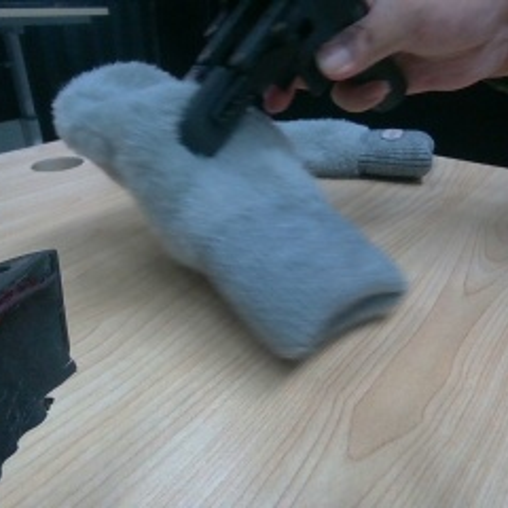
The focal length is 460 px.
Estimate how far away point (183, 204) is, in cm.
20.5
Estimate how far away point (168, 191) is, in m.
0.207
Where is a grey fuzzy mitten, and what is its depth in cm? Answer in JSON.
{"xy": [246, 223], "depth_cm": 20.1}
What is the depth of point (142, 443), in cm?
16.1
